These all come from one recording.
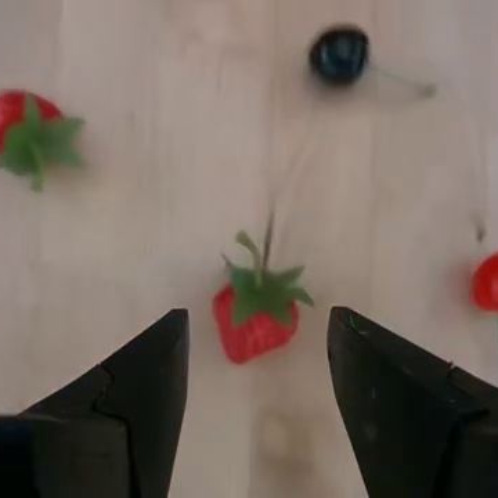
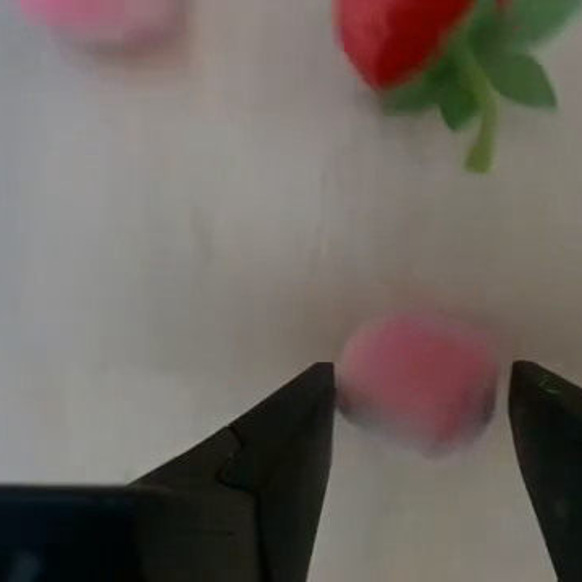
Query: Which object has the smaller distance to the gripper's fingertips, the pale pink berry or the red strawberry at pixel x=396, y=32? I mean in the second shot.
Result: The pale pink berry.
